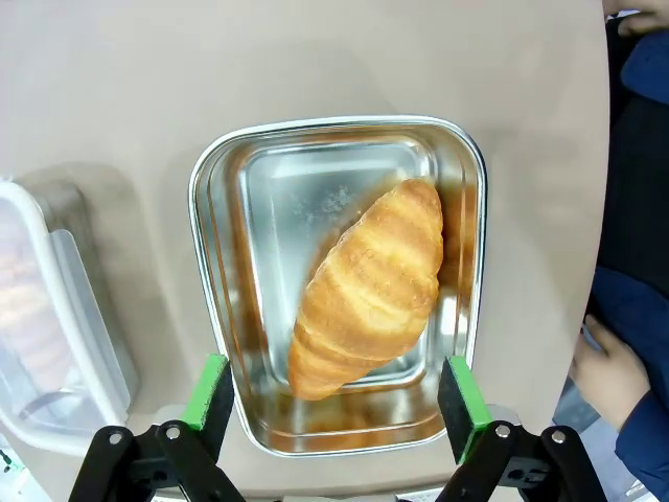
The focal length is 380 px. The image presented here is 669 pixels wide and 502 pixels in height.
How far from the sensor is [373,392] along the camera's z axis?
0.247m

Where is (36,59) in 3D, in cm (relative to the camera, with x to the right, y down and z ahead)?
(-19.5, -13.0, 16.4)

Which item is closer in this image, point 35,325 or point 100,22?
point 100,22

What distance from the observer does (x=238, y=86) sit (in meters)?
0.184

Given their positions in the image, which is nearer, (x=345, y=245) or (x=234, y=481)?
(x=345, y=245)

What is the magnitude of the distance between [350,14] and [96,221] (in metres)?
0.194

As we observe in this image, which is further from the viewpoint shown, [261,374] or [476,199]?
[261,374]

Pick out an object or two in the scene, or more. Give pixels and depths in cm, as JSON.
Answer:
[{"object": "bread", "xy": [367, 288], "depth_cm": 18.0}]

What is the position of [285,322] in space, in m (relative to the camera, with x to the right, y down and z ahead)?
(-0.031, 0.040, 0.233)

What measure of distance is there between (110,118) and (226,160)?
94 millimetres

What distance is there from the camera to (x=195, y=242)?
15.5 centimetres

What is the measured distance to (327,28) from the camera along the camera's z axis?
0.575 feet

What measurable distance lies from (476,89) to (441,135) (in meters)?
0.060

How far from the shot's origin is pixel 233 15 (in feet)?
0.556

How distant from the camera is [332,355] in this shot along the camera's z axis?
194 mm

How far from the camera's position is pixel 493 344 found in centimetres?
25.0

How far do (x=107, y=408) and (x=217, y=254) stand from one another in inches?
4.80

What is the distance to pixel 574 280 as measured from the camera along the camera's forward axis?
0.234 m
